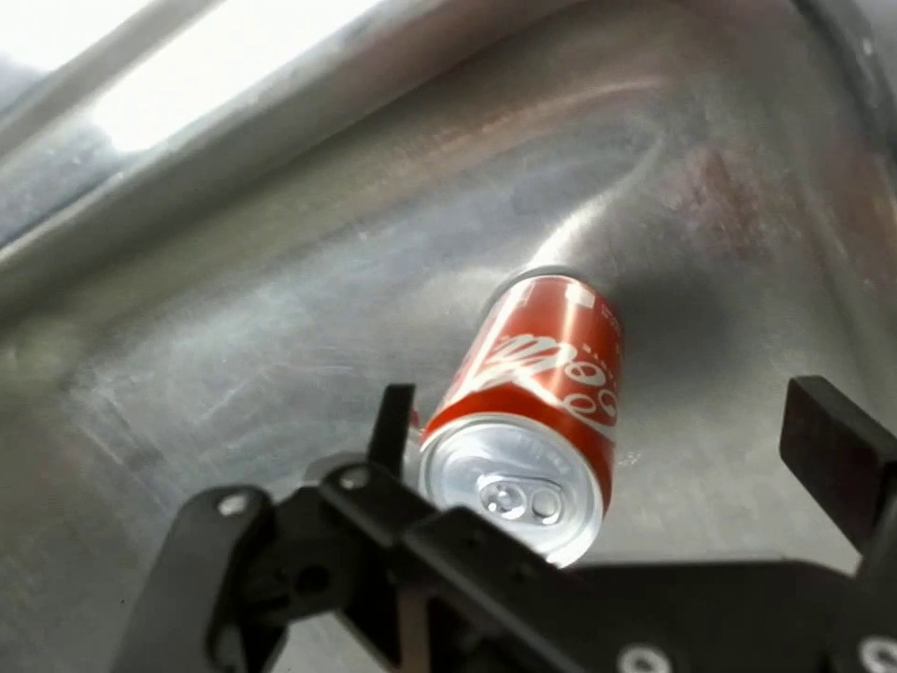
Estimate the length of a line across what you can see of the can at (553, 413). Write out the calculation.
True size ≈ 5.2 cm
Endpoints: (459, 368), (613, 443)
Apparent size = √((613 − 459)² + (443 − 368)²) = 171 px
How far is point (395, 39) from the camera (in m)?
0.13
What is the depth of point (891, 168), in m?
0.12
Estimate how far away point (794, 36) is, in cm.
11.9
